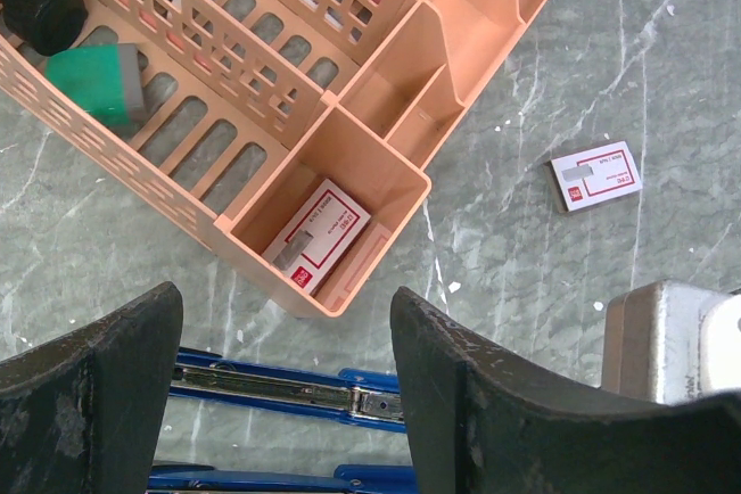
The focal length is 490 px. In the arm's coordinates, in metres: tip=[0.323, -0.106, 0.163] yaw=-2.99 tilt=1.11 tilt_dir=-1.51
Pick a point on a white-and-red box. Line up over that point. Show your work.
White-and-red box: pixel (311, 244)
Spot straight below the gripper: (244, 317)
Gap right in the image ≈ 0.037 m
Gap up in the image ≈ 0.044 m
Image right, in the arm's axes = (cos(yaw), sin(yaw)) = (cos(-2.99), sin(-2.99)) = (-0.989, -0.151)
Image up, in the arm's axes = (-sin(yaw), cos(yaw)) = (0.151, -0.989)
Move = gap right * image right + gap up * image up = 0.037 * (-0.989, -0.151) + 0.044 * (0.151, -0.989) = (-0.030, -0.049) m
Target = tip + move = (0.323, -0.106) + (-0.030, -0.049) = (0.293, -0.155) m
Length of the move = sqrt((-0.030)^2 + (-0.049)^2) = 0.057 m
Already lined up (within 0.02 m)? 0.057 >= 0.02, so no
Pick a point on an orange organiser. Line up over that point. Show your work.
Orange organiser: pixel (414, 44)
Spot straight below the gripper: (244, 317)
Gap right in the image ≈ 0.087 m
Gap up in the image ≈ 0.156 m
Image right, in the arm's axes = (cos(yaw), sin(yaw)) = (cos(-2.99), sin(-2.99)) = (-0.989, -0.151)
Image up, in the arm's axes = (-sin(yaw), cos(yaw)) = (0.151, -0.989)
Move = gap right * image right + gap up * image up = 0.087 * (-0.989, -0.151) + 0.156 * (0.151, -0.989) = (-0.062, -0.167) m
Target = tip + move = (0.323, -0.106) + (-0.062, -0.167) = (0.261, -0.273) m
Length of the move = sqrt((-0.062)^2 + (-0.167)^2) = 0.178 m
Already lined up (within 0.02 m)? 0.178 >= 0.02, so no
